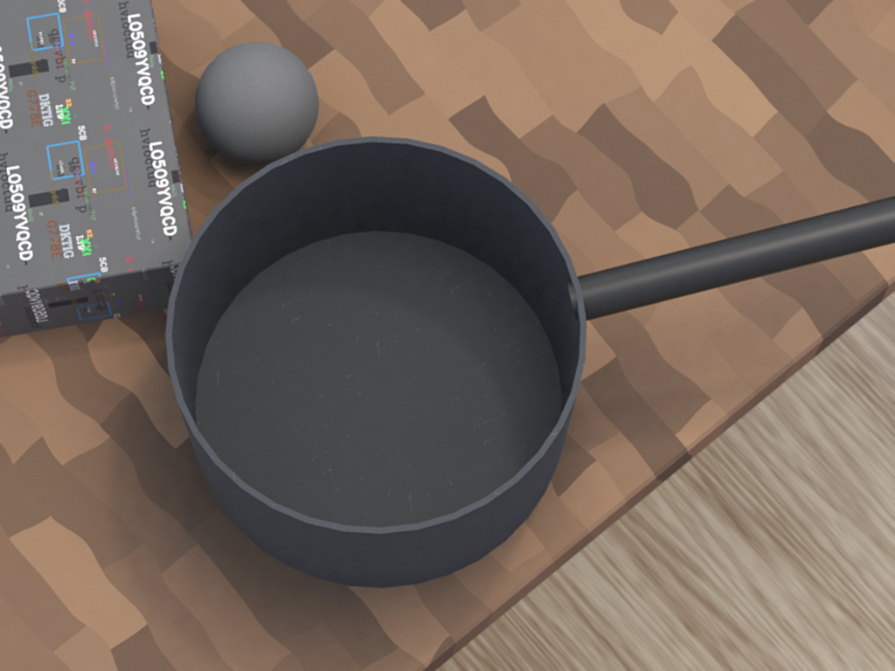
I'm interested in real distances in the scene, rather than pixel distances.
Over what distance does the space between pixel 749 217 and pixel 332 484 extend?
263 mm

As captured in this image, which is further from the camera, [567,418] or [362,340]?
[362,340]

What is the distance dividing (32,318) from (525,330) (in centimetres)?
25.3

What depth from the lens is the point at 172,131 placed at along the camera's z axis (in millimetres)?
1408

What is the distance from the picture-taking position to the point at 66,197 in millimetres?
1394

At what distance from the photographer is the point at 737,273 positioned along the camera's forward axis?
4.325 feet

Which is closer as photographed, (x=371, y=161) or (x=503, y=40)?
(x=371, y=161)

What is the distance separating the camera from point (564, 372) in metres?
1.403

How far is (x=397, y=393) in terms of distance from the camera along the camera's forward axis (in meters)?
1.422

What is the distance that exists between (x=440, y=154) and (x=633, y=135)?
0.163 meters

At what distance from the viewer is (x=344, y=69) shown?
1486 mm

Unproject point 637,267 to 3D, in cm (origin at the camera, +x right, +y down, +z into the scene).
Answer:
(9.1, -3.2, 132.4)

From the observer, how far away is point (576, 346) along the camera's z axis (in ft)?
4.389

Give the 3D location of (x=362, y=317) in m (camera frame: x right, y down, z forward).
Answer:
(-0.044, -0.009, 1.435)

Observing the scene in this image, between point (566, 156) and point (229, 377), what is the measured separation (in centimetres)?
21.6

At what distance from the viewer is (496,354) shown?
143.0 cm

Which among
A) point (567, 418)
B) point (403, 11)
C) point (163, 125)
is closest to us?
point (567, 418)

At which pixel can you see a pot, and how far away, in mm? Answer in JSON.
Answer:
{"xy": [409, 349], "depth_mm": 1430}
